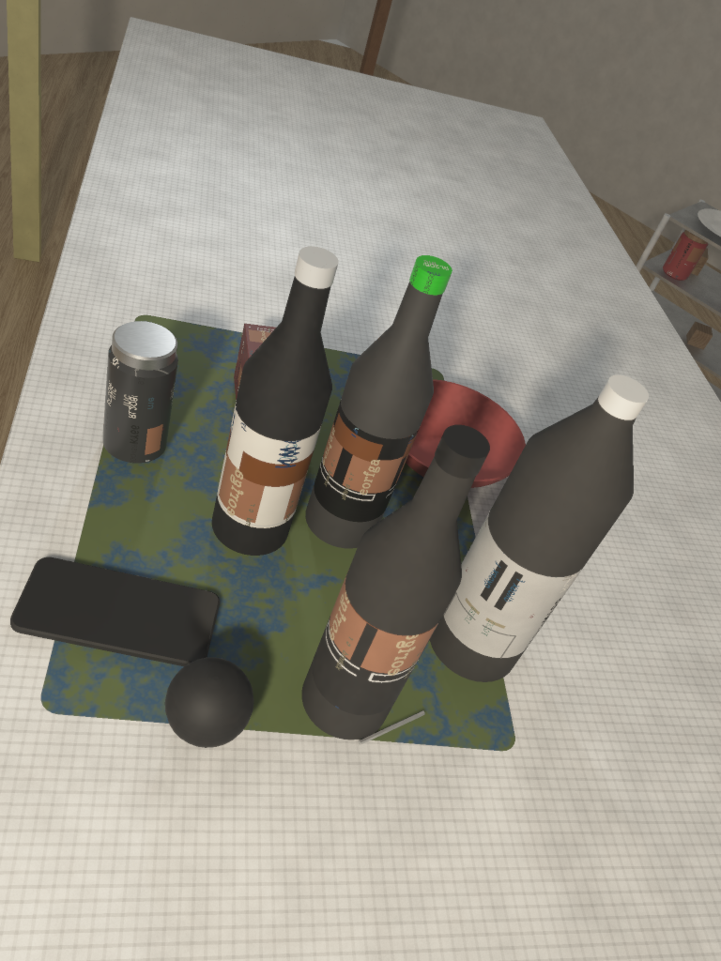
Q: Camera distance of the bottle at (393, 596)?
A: Roughly 551 mm.
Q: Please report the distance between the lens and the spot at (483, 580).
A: Maybe 682 mm.
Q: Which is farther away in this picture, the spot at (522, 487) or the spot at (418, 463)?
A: The farther one is the spot at (418, 463).
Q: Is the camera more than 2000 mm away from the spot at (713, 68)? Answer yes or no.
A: Yes
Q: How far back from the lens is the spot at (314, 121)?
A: It's about 1575 mm away.
